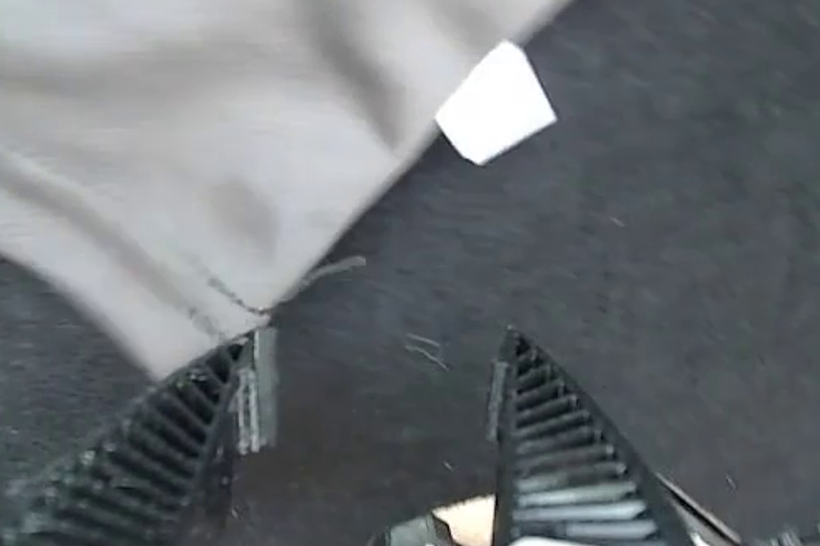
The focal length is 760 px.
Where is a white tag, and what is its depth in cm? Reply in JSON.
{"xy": [498, 107], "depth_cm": 17.7}
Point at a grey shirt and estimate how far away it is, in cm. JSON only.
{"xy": [154, 39], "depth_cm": 15.3}
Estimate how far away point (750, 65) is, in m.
0.179
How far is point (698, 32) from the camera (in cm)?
17.4
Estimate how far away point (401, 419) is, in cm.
21.8
